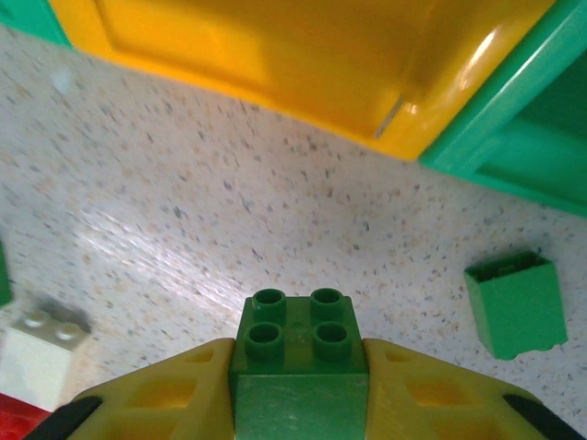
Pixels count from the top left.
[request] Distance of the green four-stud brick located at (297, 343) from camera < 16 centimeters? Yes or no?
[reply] yes
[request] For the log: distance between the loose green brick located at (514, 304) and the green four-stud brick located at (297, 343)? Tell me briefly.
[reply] Looks like 10.9 centimeters.
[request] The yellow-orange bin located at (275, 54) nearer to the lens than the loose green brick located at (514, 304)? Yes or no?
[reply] yes
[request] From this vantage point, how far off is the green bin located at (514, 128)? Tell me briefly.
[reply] It's 10.2 centimeters away.
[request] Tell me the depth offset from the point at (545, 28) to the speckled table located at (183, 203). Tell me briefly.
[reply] The speckled table located at (183, 203) is 8.8 centimeters farther back.
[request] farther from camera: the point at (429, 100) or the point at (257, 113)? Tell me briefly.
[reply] Farther: the point at (257, 113)
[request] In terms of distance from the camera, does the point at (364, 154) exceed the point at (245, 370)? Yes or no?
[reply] yes
